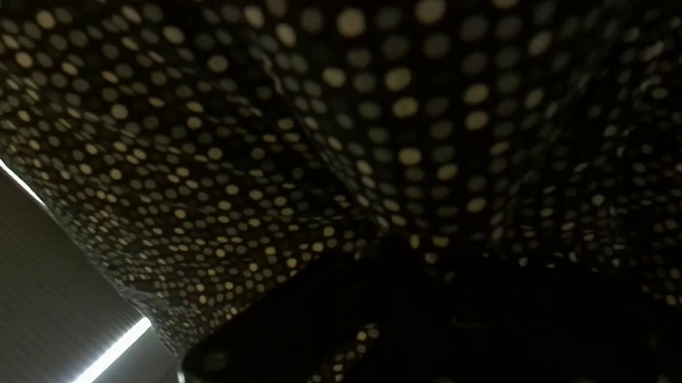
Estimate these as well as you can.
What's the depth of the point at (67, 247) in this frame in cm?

119

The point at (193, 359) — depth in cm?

8

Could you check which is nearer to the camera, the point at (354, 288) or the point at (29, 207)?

point at (354, 288)

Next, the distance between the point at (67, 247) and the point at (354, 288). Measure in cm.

137

